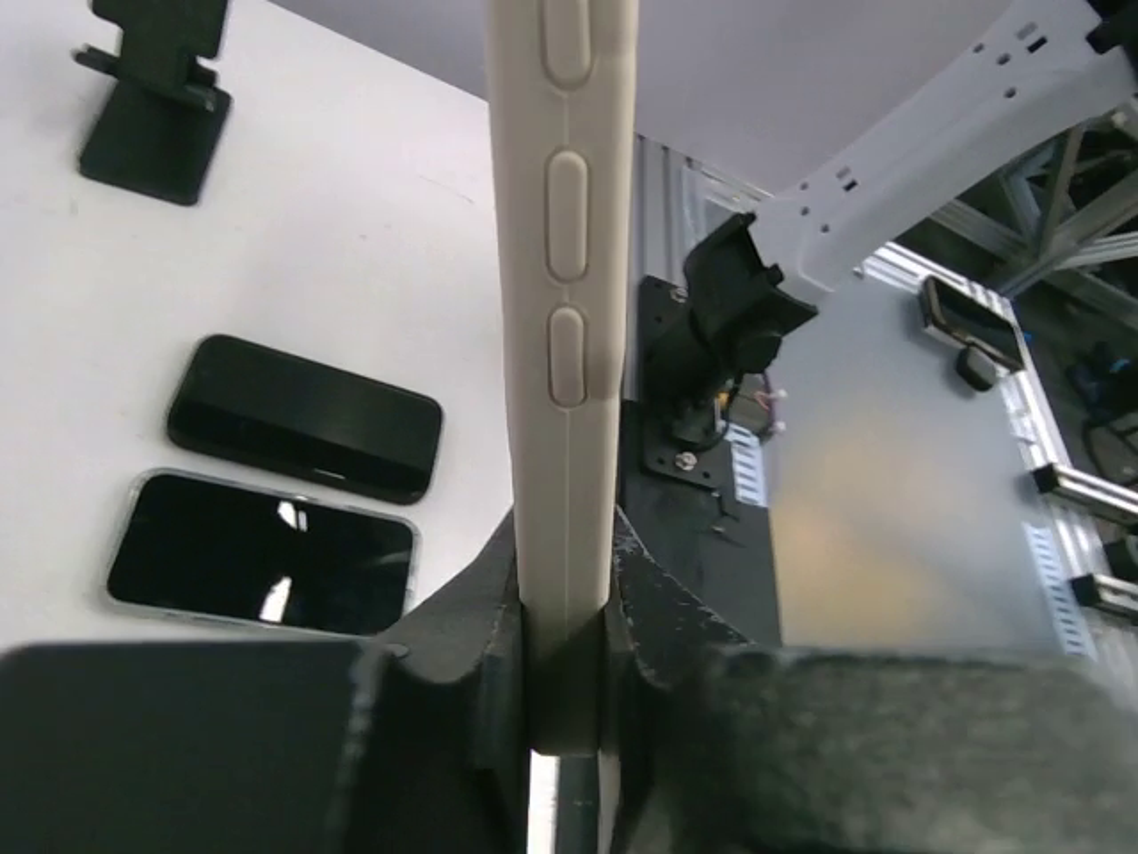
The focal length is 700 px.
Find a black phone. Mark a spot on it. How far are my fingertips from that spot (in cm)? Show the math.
Where the fingertips would meet: pixel (565, 518), depth ≈ 14.9 cm
Black phone: pixel (262, 408), depth ≈ 40.2 cm
Forward = object depth - fingertip depth = 40.2 - 14.9 = 25.3 cm
Right of the fingertips ≈ -17.8 cm
Down from the fingertips ≈ -3.4 cm
Distance = sqrt(forward^2 + right^2 + down^2) = sqrt(25.3^2 + (-17.8)^2 + (-3.4)^2) = 31.1 cm
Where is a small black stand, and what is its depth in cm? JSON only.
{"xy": [152, 141], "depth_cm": 45.6}
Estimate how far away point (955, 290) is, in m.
0.836
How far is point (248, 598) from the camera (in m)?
0.353
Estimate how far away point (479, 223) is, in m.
0.567
